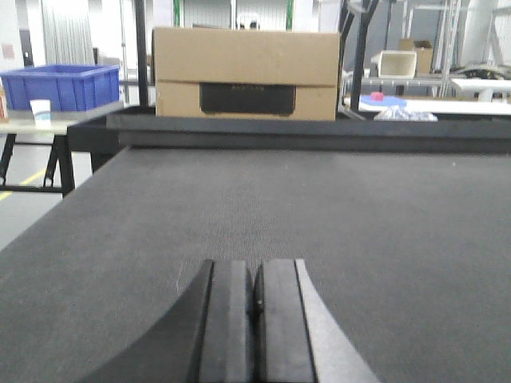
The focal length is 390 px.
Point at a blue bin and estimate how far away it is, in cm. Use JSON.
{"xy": [63, 87], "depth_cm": 145.1}
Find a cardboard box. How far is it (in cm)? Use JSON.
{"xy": [245, 74], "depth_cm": 95.6}
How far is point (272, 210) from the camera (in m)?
0.618
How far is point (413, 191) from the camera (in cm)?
72.2
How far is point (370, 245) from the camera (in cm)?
51.5
